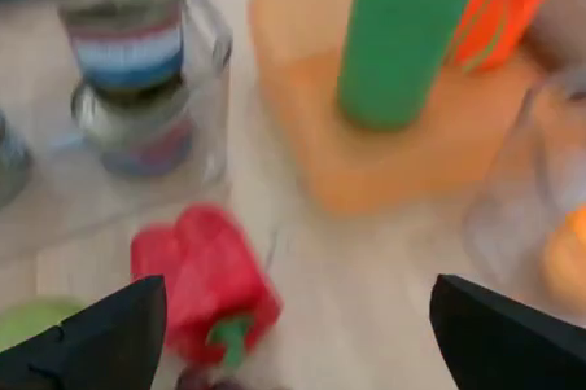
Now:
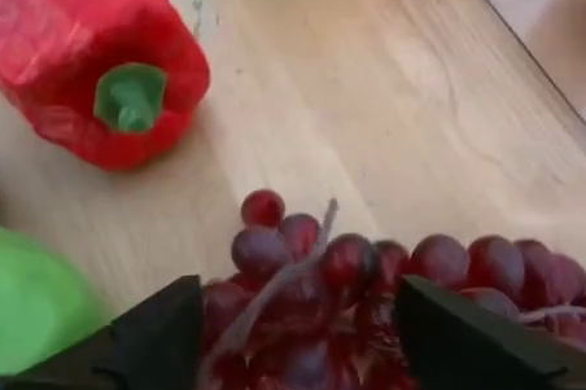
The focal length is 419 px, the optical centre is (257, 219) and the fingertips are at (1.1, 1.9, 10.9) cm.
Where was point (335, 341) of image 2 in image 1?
out of view
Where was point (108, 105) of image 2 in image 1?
[215, 339]
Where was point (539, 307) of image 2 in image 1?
out of view
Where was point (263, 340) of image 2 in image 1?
out of view
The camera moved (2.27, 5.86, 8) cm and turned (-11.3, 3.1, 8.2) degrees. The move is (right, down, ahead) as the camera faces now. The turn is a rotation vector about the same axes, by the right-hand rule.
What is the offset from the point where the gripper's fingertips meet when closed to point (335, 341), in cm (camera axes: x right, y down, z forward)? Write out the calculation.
In image 1: out of view, so can't triangulate
Depth ~ 11.5 cm
Right of the camera = (x - centre x) * depth / focal length = (335 - 257) * 11.5 / 419 = 2.1 cm
Down from the camera = (y - centre y) * depth / focal length = (341 - 219) * 11.5 / 419 = 3.3 cm
From the fingertips = (right, down, depth) - fingertips = (2.1, 3.3, 11.5) - (1.1, 1.9, 10.9) = (1.0, 1.4, 0.6) cm
If I closed now, would that point be between the fingertips? maybe
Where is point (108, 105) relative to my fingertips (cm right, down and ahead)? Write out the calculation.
In image 1: (215, 339)
Lens distortion: small
Corrected for the turn = (215, 339) rotated by (11.3, -3.1, -8.2) degrees = (205, 260)
Parallax in y = 260 - 105 = 155 px
Pixels from centre = 260 - 219 = 41 px
Depth = (focal length * move down - pixels from centre * move ahead) / parallax = (419 * 5.86 - 41 * 8) / 155 = (2455.34 - 328) / 155 = 2127.34 / 155 = 13.7 cm
Right of the camera = (x - centre x) * depth / focal length = (108 - 257) * 13.7 / 419 = -4.9 cm
Down from the camera = (y - centre y) * depth / focal length = (105 - 219) * 13.7 / 419 = -3.7 cm
From the fingertips = (right, down, depth) - fingertips = (-4.9, -3.7, 13.7) - (1.1, 1.9, 10.9) = (-6.0, -5.6, 2.8) cm
If I closed now, would that point be between the fingertips? no
